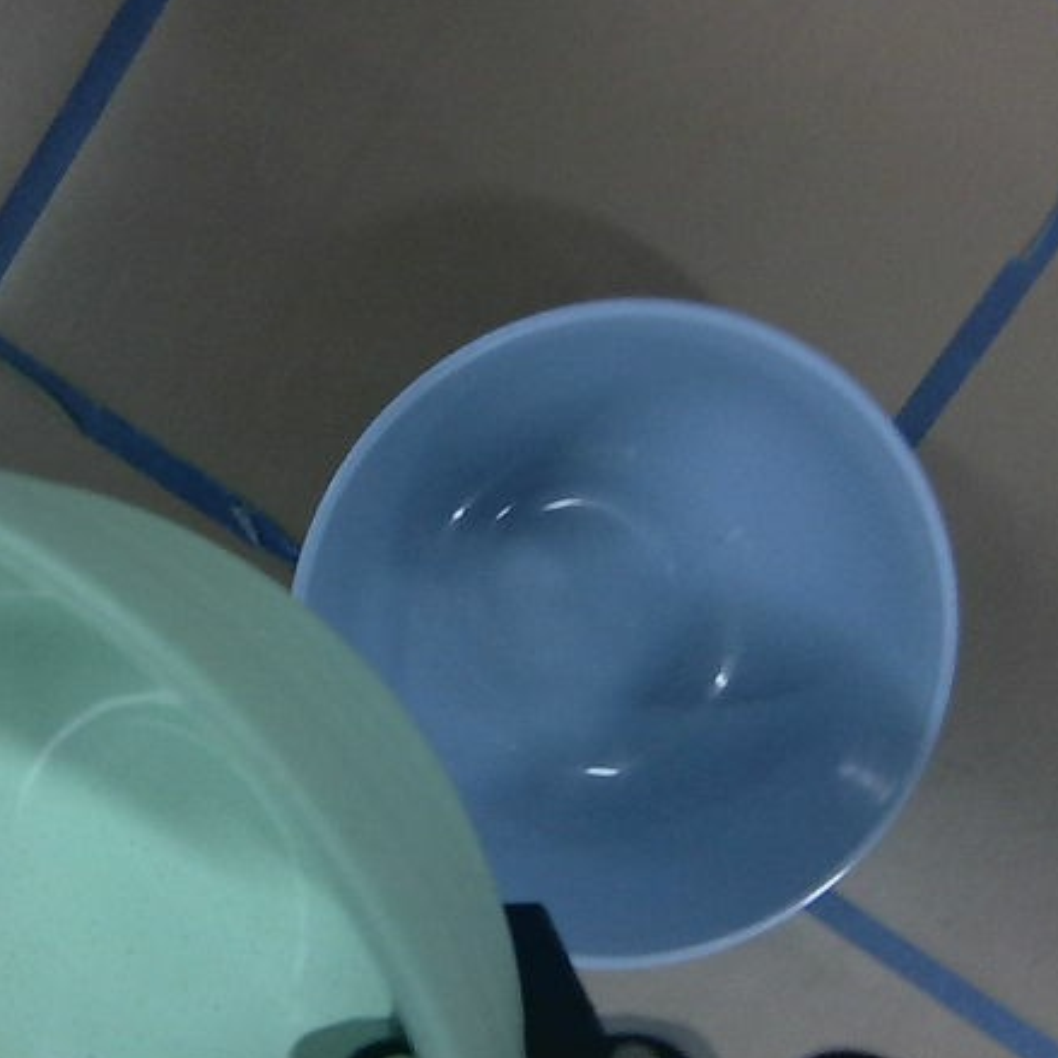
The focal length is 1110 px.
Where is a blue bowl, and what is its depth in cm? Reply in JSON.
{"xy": [635, 550], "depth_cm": 30.9}
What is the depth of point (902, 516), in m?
0.248
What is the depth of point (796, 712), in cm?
28.6
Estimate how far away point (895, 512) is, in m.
0.249
